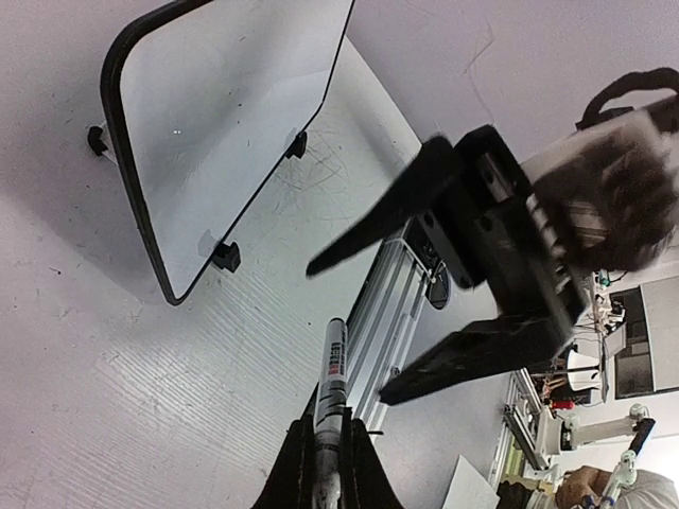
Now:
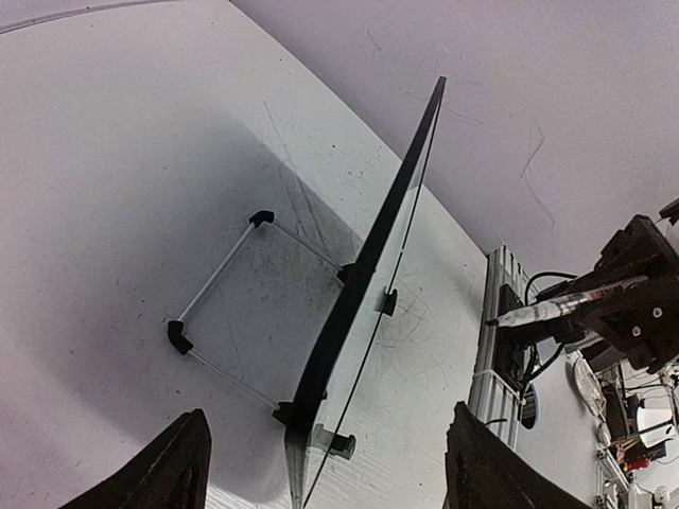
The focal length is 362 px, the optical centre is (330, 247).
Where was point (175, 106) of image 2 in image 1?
out of view
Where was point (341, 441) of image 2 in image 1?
[224, 248]
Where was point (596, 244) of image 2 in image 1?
[534, 153]
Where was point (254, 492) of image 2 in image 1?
[138, 288]
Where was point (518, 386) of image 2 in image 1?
[429, 262]
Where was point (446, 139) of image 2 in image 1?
[395, 24]
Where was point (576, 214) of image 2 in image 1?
[517, 119]
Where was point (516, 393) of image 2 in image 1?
[427, 271]
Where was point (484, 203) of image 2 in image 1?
[425, 90]
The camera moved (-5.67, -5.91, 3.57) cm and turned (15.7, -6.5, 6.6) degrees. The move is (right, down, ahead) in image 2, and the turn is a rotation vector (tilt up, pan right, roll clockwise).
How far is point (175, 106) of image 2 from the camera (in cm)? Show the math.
In image 1: out of view, so can't triangulate
Estimated depth ~ 34.8 cm
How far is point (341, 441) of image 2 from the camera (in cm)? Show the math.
In image 1: (224, 248)
Lens distortion: too large to triangulate
Estimated depth ~ 25.1 cm
